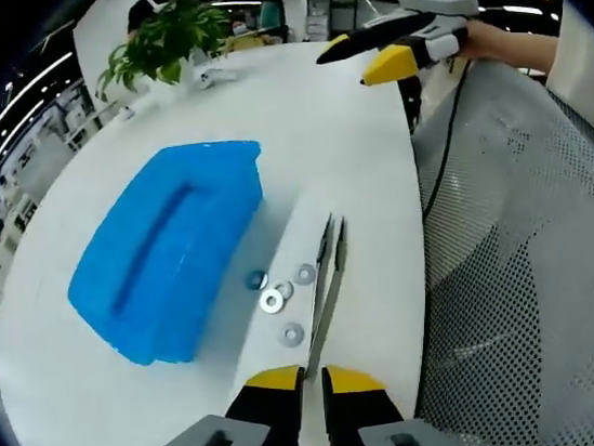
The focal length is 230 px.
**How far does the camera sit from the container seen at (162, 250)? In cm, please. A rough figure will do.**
Maybe 18 centimetres.

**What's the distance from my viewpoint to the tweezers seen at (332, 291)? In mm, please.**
It's 143 millimetres away.

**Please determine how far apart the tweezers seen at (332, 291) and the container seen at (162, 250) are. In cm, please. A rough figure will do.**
My estimate is 15 centimetres.

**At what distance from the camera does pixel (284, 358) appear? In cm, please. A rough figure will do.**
It's 12 centimetres away.

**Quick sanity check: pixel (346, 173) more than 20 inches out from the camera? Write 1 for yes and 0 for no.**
0

